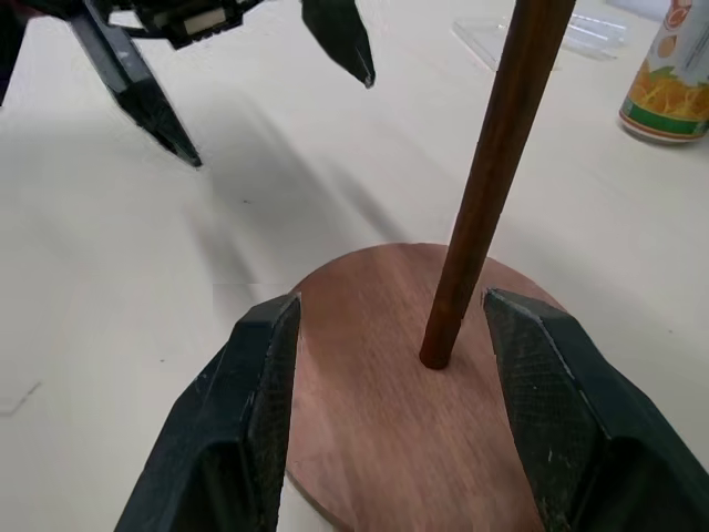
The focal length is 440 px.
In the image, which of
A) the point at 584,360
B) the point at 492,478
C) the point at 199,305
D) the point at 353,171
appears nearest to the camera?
the point at 584,360

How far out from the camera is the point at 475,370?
173 mm

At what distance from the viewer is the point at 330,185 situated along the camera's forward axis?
10.86 inches

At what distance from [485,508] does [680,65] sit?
34.2 centimetres

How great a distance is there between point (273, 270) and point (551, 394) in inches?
6.63

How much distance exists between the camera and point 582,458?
2.48 inches

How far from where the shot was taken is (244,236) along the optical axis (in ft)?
0.787

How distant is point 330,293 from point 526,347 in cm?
12.7

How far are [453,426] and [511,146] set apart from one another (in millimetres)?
102

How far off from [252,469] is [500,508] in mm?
112

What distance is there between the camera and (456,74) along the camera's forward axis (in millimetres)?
410

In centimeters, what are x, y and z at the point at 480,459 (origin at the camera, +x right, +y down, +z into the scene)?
(4.5, 6.7, 14.9)

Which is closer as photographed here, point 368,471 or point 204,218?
point 368,471

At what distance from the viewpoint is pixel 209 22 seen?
175mm

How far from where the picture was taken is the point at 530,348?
7.9 cm

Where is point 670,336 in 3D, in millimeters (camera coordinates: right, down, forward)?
(152, 33, 205)

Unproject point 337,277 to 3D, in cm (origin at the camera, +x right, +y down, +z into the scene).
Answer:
(-0.5, 0.6, 20.6)

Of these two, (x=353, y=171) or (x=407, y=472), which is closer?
(x=407, y=472)

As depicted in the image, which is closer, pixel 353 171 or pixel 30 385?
pixel 30 385

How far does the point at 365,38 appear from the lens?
0.175m

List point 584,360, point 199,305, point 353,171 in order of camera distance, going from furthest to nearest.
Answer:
point 353,171
point 199,305
point 584,360

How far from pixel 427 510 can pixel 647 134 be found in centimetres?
33.9

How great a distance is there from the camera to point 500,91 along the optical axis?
0.319 feet
